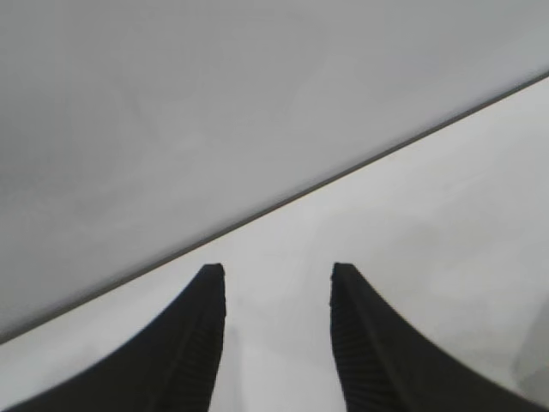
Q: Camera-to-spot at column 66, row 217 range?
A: 27.4 cm
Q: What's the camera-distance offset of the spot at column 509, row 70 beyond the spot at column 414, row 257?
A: 8.4 cm
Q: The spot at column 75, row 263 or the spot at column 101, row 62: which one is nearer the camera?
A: the spot at column 101, row 62
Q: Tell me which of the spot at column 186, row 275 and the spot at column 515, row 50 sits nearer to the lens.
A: the spot at column 186, row 275
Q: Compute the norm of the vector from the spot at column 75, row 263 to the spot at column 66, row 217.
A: 5.3 cm
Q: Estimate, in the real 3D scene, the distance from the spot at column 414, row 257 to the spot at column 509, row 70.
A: 21.9 cm
